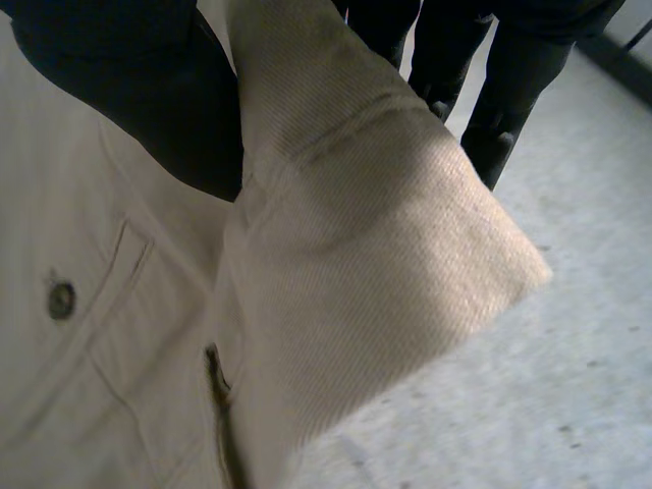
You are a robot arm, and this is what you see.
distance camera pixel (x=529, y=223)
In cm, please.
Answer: The camera is 76.6 cm from pixel (x=529, y=223).
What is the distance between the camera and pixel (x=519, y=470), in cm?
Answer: Its depth is about 51.7 cm.
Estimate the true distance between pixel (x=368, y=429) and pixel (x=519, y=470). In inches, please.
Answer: It's about 8.2 in.
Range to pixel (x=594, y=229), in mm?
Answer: 782 mm.
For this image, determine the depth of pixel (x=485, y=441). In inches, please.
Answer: 20.9 in.
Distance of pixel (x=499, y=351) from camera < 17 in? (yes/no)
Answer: No.
